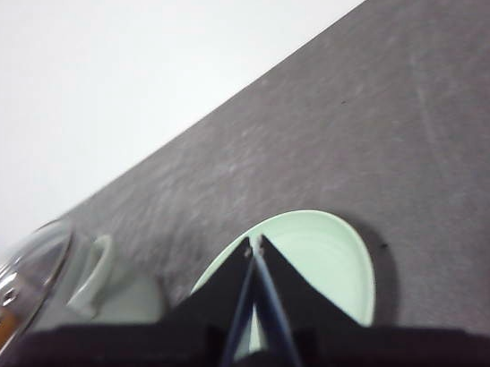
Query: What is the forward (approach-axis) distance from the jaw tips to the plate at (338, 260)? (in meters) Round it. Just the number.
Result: 0.17
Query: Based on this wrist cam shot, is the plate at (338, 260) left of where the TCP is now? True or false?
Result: False
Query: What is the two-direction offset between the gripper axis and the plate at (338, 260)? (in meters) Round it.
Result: 0.07 right, 0.12 down
